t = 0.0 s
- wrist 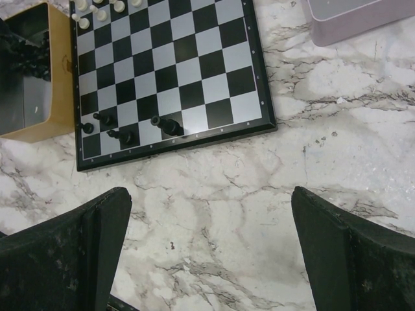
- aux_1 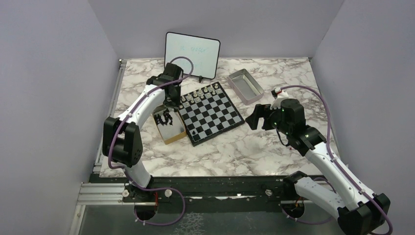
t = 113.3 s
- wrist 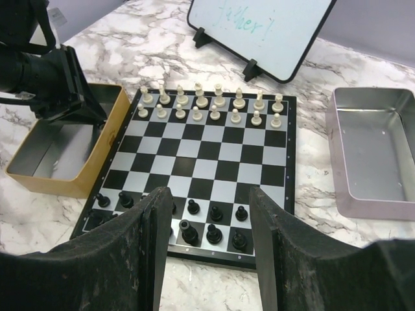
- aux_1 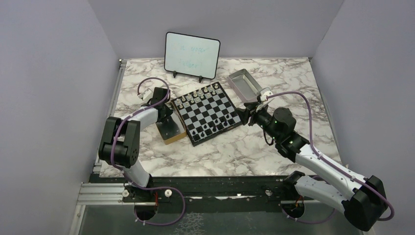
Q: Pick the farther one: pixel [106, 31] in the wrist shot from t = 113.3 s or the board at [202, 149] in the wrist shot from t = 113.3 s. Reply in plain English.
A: Pixel [106, 31] in the wrist shot from t = 113.3 s, I'd say.
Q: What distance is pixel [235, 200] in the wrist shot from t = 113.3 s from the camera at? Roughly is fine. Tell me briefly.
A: I'd estimate 368 millimetres.
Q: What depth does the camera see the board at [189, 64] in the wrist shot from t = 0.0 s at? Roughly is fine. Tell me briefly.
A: Maybe 354 millimetres.
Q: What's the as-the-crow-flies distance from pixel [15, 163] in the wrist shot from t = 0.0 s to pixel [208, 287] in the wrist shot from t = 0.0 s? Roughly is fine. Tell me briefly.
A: The distance is about 377 millimetres.
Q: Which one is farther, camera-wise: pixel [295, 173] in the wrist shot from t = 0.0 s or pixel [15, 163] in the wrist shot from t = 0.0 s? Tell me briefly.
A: Probably pixel [15, 163] in the wrist shot from t = 0.0 s.
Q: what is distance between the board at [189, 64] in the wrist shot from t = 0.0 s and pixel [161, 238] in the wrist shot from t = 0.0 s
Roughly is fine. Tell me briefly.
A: Just about 222 millimetres.
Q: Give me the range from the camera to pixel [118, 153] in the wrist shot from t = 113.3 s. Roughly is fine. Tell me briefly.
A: 438 millimetres.
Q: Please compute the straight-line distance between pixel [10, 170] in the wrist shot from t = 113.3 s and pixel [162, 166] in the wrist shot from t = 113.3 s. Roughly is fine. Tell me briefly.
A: Around 215 millimetres.
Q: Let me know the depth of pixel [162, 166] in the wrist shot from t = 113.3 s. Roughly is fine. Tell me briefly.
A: About 414 millimetres.
